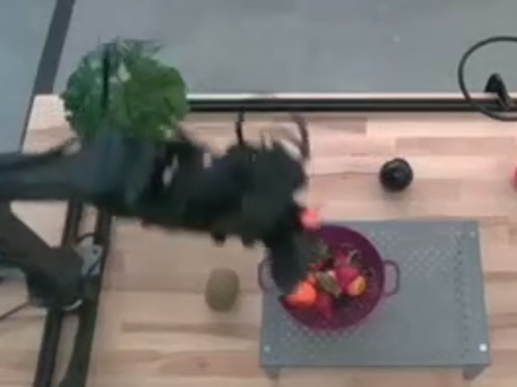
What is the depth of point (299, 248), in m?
0.630
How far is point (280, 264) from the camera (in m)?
0.640
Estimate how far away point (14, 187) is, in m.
0.580
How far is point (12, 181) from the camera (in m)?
0.584
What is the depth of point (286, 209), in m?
0.737
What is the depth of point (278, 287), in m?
0.639
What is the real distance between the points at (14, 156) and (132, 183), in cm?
14.3
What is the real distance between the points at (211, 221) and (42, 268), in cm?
40.6
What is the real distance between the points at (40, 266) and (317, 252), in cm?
43.3
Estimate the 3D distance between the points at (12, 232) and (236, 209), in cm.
38.5
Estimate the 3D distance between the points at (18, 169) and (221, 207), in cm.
20.6
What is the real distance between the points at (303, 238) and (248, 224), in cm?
5.8
